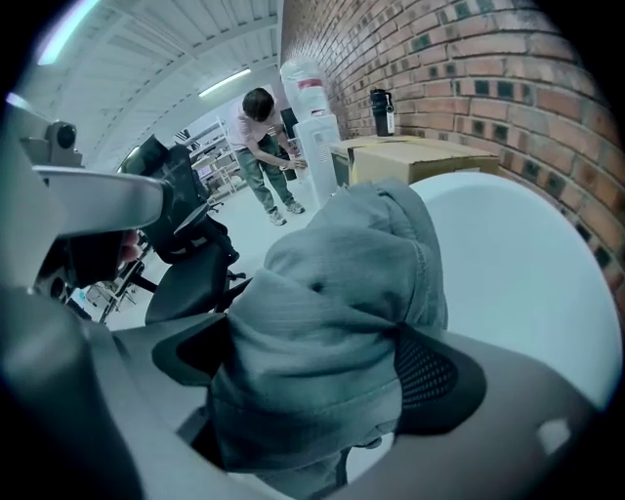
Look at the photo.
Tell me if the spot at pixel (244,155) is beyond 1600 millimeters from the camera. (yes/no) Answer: no
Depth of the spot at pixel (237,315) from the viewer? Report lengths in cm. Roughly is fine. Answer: Roughly 7 centimeters.
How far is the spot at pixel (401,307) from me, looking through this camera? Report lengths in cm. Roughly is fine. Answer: Approximately 7 centimeters.
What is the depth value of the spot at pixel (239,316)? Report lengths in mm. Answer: It's 70 millimeters away.
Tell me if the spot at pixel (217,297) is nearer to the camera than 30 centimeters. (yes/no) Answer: no
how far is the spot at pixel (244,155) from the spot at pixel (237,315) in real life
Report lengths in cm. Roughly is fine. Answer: Around 153 centimeters.
